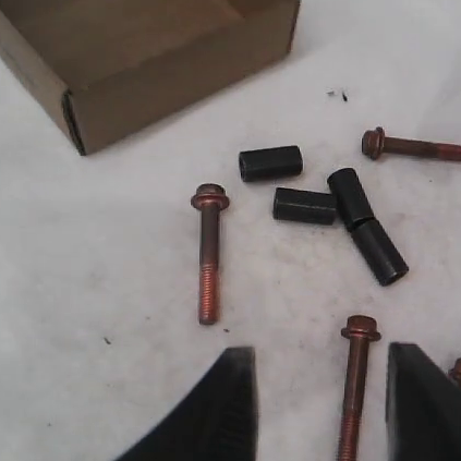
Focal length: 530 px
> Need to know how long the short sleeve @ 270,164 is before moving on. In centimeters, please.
3.5 cm
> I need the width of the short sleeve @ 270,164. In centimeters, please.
1.6 cm
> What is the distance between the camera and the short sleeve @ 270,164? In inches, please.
11.3 in
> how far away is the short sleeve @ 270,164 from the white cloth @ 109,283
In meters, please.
0.102 m
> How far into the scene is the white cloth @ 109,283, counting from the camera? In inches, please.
10.0 in
